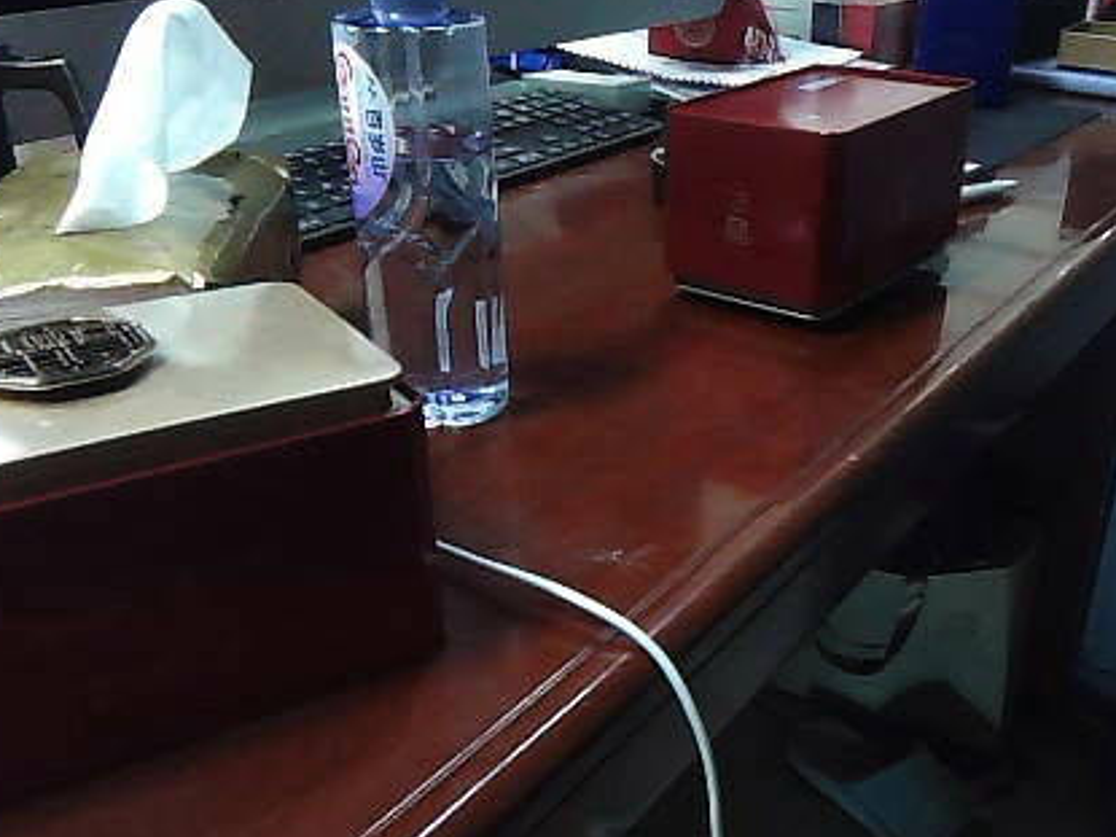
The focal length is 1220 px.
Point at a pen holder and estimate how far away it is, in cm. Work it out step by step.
Position in the image: (966, 25)
Endpoints: (920, 29), (1013, 41)
Span in the image = √((1013 − 920)² + (41 − 29)²) = 94 px
Physical span ≈ 7.9 cm
Depth = focal length × physical span ÷ span in the image = 1220 × 7.9 ÷ 94 = 102.5 cm
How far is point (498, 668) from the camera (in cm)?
36.2
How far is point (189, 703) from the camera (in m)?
0.325
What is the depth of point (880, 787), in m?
1.331
